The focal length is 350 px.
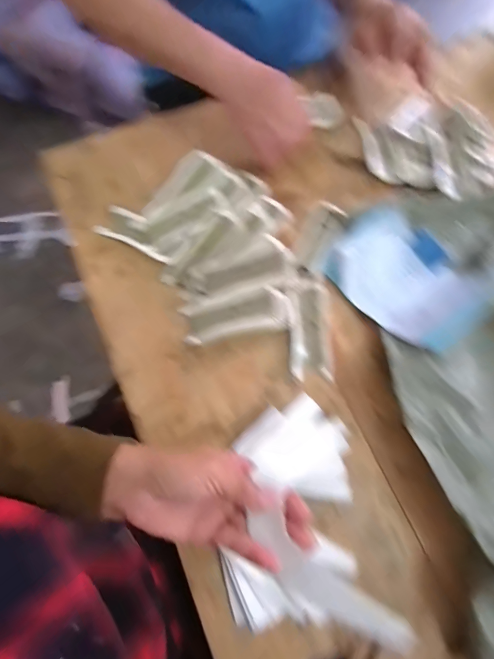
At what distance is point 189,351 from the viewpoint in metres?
0.423

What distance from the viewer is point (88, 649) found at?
0.208 m

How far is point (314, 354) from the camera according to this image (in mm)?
425

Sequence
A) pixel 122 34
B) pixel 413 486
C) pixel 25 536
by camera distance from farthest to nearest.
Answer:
pixel 122 34 → pixel 413 486 → pixel 25 536

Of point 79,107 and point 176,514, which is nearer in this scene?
point 176,514

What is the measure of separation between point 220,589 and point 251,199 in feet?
1.478

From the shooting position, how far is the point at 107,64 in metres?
1.176

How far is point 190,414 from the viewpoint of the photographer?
0.408m

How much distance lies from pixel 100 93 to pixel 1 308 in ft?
2.804

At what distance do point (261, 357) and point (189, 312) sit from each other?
4.09 inches

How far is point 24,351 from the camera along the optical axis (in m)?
1.084

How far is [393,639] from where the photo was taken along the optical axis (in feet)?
1.121

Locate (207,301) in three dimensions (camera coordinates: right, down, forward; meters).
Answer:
(-0.049, -0.035, 0.426)

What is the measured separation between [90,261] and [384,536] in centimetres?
47.6

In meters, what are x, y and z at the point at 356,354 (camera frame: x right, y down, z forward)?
(0.133, 0.030, 0.431)

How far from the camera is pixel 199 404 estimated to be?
1.354 feet

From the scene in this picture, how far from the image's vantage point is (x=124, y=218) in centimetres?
46.0

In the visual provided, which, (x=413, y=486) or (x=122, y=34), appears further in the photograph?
(x=122, y=34)

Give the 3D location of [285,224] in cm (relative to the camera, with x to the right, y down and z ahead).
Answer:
(5.1, -14.1, 46.6)

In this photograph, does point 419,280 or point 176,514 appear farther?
point 419,280

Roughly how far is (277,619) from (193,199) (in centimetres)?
47.2

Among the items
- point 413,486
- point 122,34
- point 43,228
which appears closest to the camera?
point 413,486

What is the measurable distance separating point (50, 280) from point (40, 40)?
0.771 metres
